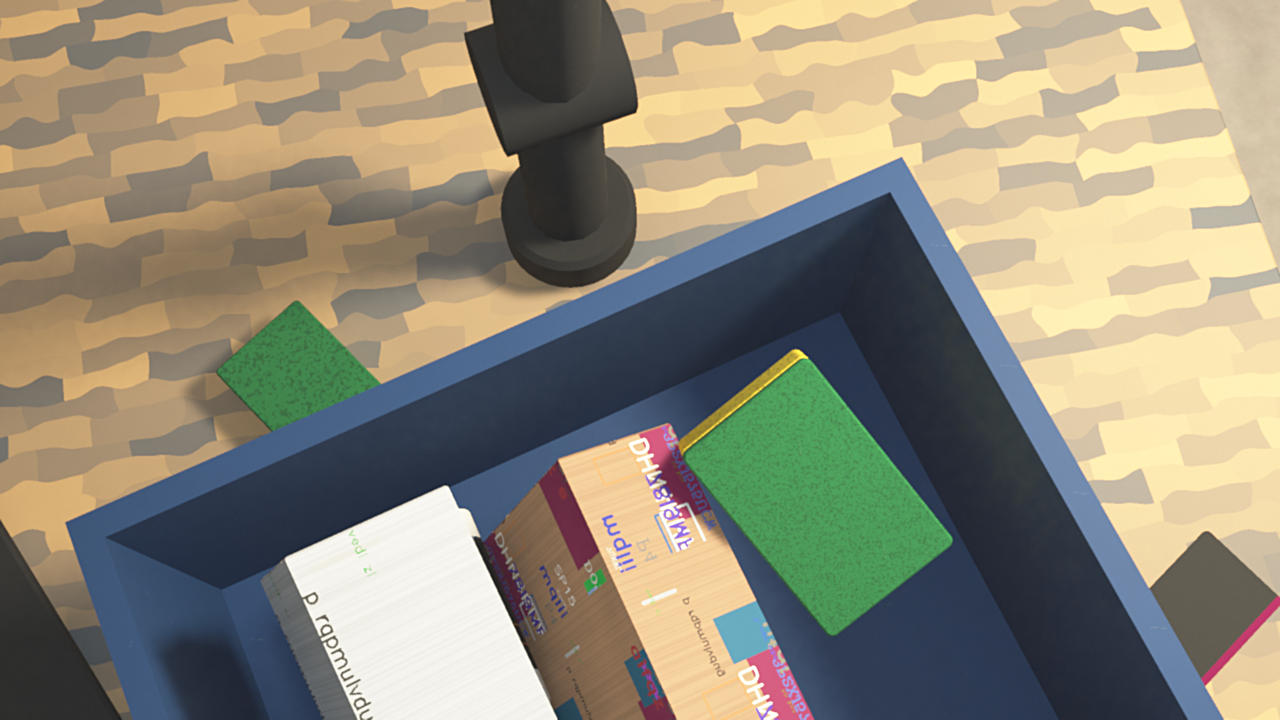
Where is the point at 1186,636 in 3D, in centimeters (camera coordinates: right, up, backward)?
(29.1, -14.7, -72.9)

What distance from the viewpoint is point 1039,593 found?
0.659m

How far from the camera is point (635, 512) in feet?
1.934

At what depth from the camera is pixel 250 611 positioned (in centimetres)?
73.2

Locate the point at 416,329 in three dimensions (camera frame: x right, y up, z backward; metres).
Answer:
(-0.128, 0.017, -0.781)

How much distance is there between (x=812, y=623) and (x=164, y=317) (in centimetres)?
40.3

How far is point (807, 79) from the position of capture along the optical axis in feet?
2.714

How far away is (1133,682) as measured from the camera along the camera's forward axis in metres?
0.592

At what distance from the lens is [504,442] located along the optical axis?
71.7 centimetres

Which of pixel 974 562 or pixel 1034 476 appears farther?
pixel 974 562

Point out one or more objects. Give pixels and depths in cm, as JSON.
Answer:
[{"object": "sponge", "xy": [814, 493], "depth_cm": 59.1}]

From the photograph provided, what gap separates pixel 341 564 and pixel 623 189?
0.308 metres

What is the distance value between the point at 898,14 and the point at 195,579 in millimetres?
523

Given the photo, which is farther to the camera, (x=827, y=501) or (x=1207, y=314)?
(x=1207, y=314)

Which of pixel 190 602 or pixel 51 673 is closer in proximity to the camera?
pixel 190 602

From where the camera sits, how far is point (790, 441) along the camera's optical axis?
0.587m

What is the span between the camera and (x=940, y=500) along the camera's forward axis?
74.9 cm

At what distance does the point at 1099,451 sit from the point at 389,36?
1.588 ft
